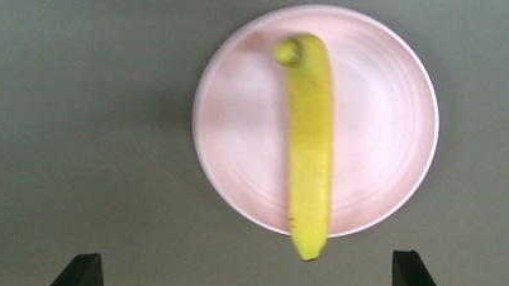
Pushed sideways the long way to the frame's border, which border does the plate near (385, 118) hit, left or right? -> Left
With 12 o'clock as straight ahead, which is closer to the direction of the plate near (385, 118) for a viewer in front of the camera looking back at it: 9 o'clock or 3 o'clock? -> 9 o'clock
